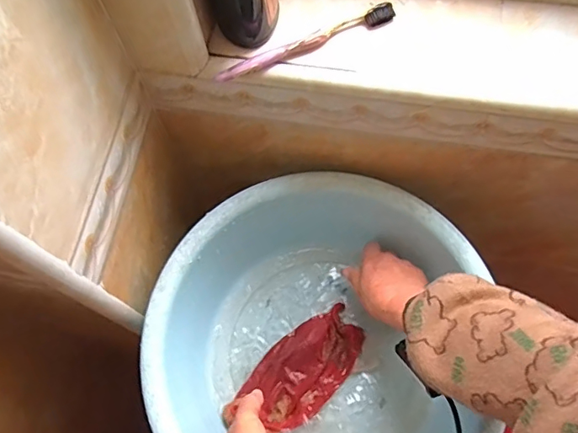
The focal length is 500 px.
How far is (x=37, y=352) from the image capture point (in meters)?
0.683

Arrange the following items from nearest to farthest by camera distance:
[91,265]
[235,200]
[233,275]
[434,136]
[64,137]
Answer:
[64,137] < [91,265] < [434,136] < [235,200] < [233,275]

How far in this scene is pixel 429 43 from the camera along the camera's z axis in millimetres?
470

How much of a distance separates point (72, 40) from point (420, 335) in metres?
0.380

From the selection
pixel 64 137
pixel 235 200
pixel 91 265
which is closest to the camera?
pixel 64 137

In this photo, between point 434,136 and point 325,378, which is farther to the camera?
point 325,378

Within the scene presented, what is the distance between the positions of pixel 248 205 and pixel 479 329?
0.925ft

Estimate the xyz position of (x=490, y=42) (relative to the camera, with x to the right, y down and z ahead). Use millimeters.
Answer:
(191, -165, 466)

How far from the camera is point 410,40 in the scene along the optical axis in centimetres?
47.2

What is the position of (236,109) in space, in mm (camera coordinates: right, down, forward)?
(-56, -115, 537)

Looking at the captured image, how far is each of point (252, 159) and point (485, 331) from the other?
1.153 ft

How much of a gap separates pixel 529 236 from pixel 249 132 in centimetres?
43.6

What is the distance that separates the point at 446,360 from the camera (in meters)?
0.426

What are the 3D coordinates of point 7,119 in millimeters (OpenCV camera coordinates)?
(-183, -64, 327)

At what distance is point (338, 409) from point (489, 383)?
0.276 metres

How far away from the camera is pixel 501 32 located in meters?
0.468

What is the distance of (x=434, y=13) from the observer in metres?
0.475

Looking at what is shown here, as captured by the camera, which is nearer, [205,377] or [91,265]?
[91,265]

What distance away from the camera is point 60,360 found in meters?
0.735

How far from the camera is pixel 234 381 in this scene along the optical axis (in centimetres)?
63.4

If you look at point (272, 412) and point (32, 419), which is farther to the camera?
point (32, 419)

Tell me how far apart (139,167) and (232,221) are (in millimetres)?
119

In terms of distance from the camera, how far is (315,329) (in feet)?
2.115
